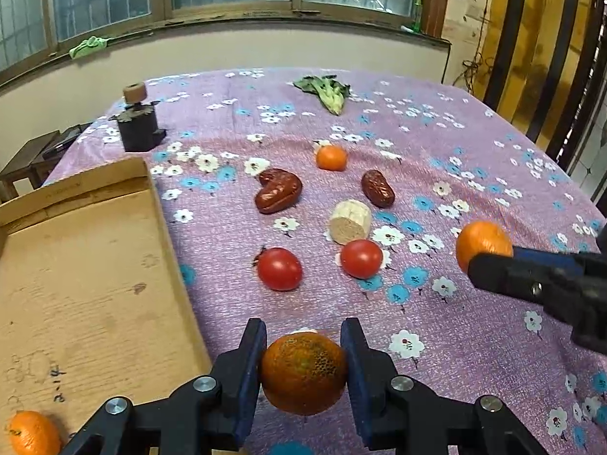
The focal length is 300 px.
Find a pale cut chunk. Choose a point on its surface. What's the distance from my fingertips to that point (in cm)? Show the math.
Where the fingertips would meet: at (301, 327), depth ≈ 13.1 cm
Pale cut chunk: at (349, 221), depth ≈ 23.7 cm
Ahead = object depth − fingertip depth = 23.7 − 13.1 = 10.6 cm
Right of the fingertips ≈ 3.8 cm
Down from the fingertips ≈ -5.7 cm
Total distance = √(ahead² + right² + down²) = √(10.6² + 3.8² + (-5.7)²) = 12.6 cm
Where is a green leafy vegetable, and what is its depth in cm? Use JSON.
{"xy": [326, 92], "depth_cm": 48.4}
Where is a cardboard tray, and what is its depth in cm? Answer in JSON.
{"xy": [73, 281], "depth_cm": 19.8}
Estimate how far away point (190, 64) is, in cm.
109.2
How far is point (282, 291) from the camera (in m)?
0.217
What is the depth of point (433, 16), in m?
1.025
